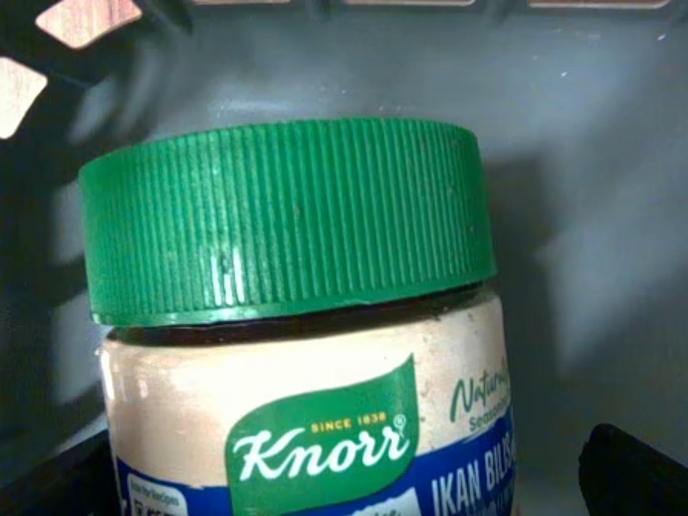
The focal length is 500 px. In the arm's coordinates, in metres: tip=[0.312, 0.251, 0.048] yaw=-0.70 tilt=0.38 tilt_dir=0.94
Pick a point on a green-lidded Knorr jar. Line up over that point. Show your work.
Green-lidded Knorr jar: at (309, 401)
Spot straight below the gripper: (354, 453)
Error right in the image ≈ -0.004 m
Error up in the image ≈ 0.020 m
Image right, in the arm's axes = (cos(yaw), sin(yaw)) = (cos(-0.70), sin(-0.70)) = (0.765, -0.644)
Image up, in the arm's axes = (-sin(yaw), cos(yaw)) = (0.644, 0.765)
Move = error right × image right + error up × image up = -0.004 × (0.765, -0.644) + 0.020 × (0.644, 0.765) = (0.010, 0.018) m
Goal = tip + move = (0.312, 0.251) + (0.010, 0.018) = (0.322, 0.269) m
Length of the move = √(0.010² + 0.018²) = 0.021 m
Lined up already (within 0.02 m)? 0.021 ≥ 0.02, so no
